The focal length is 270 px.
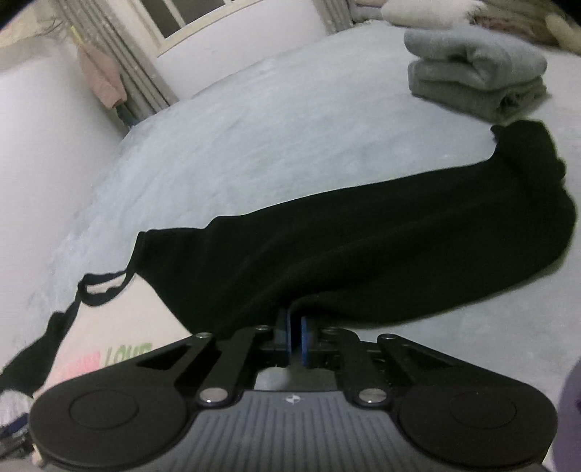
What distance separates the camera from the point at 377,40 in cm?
59.8

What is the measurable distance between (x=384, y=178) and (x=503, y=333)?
161 millimetres

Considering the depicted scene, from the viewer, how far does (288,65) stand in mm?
690

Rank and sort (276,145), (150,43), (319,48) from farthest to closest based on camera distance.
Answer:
(150,43)
(319,48)
(276,145)

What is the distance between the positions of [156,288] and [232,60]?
2296 millimetres

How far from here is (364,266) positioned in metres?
0.158

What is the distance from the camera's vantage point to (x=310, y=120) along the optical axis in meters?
0.351

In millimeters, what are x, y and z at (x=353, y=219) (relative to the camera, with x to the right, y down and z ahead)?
(44, -23, 189)

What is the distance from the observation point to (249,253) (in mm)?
210

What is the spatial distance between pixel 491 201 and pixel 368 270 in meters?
0.101

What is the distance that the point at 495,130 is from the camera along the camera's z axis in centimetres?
18.8

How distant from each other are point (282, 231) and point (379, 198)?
8.0cm

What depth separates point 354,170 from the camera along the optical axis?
0.244 metres

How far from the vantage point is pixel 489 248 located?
0.134 metres

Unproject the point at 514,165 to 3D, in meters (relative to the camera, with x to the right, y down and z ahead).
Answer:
(0.170, -0.067, 0.147)

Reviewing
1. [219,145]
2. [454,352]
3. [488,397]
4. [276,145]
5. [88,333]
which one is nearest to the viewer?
[488,397]

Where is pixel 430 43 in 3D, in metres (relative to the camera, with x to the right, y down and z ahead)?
(0.154, -0.232, 0.203)

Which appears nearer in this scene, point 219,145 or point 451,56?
point 451,56

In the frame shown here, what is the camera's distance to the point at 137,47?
4.802 feet

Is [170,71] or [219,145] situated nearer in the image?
[219,145]

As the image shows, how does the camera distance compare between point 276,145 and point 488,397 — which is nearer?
point 488,397

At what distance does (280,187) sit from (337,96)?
0.233 m

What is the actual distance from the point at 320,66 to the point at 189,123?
38.9 centimetres
